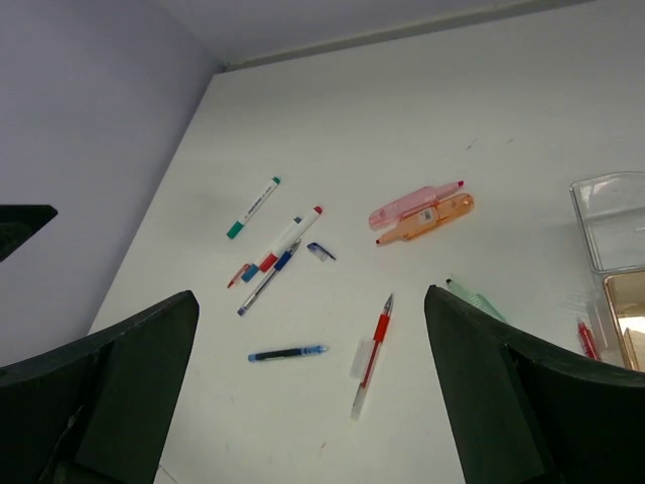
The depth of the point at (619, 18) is 41.9 cm.
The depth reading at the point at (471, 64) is 50.6 cm.
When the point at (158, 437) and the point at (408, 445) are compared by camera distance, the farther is the point at (408, 445).
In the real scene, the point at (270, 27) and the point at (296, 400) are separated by 67.5 cm, point to point.
